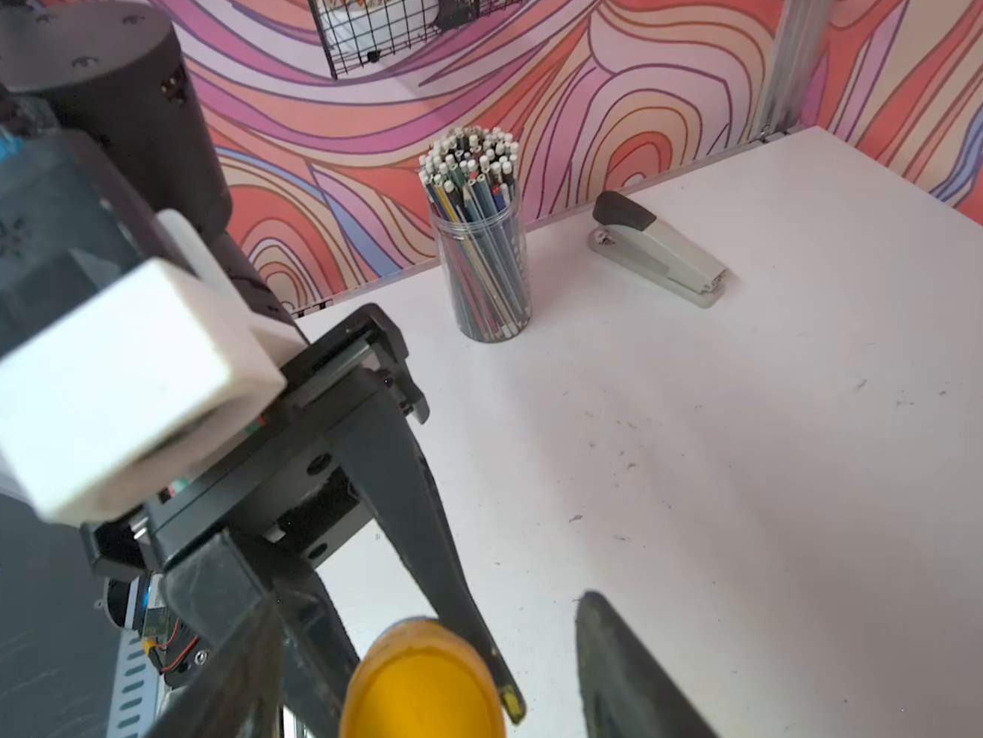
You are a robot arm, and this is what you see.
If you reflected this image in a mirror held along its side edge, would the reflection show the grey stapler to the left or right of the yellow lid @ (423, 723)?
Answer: left
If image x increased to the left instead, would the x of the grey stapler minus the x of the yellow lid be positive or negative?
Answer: negative
